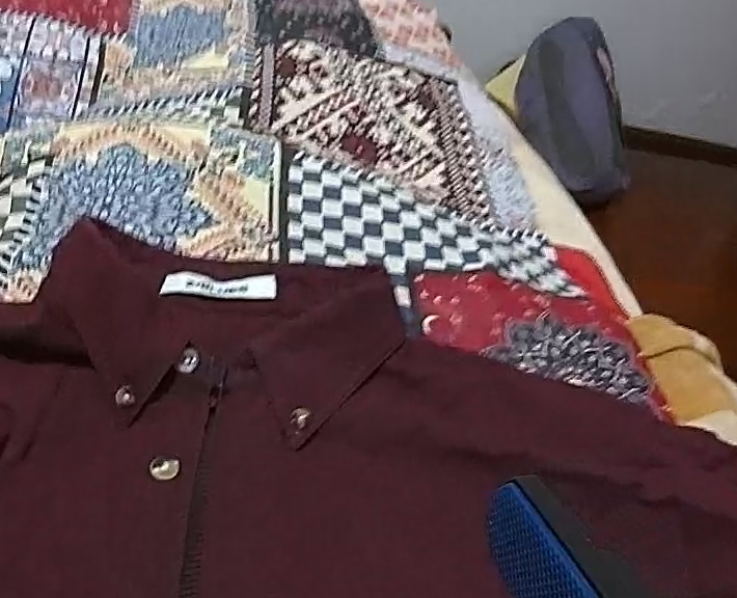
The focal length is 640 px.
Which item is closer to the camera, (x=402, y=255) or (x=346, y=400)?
(x=346, y=400)

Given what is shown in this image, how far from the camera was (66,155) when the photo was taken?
43.6 cm

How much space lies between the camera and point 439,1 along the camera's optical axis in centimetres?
157.8

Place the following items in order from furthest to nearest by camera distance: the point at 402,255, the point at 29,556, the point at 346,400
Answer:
the point at 402,255 > the point at 346,400 > the point at 29,556

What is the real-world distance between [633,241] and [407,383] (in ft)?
4.558

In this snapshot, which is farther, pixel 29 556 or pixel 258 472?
pixel 258 472

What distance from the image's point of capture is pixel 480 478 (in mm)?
313

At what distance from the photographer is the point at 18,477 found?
242 millimetres

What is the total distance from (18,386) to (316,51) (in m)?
0.487

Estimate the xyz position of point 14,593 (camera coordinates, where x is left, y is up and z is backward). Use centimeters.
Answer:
(12.6, -11.2, -19.3)

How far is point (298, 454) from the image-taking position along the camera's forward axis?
302 mm

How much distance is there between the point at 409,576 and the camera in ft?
0.847

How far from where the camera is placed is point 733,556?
0.282 meters

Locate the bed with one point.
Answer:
(193, 107)

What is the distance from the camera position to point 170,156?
45.5 centimetres

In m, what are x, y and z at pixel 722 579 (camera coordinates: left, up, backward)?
(-0.194, -0.139, -0.274)

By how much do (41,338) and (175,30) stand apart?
0.521 meters

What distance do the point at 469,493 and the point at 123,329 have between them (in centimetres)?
19.2
